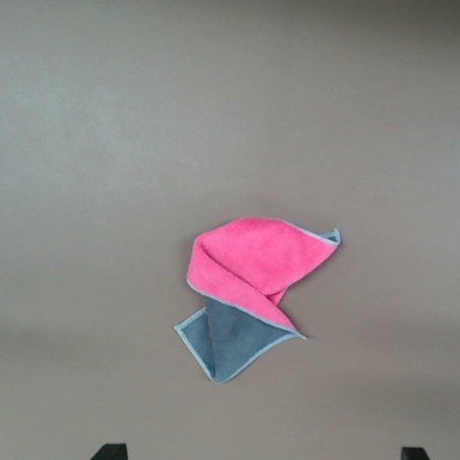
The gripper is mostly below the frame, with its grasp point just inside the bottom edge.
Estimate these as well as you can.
- What is the towel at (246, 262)'s position relative to the fingertips, in the tool frame? Use cm.
- 4.9 cm to the left, 4.5 cm up, 40.4 cm forward
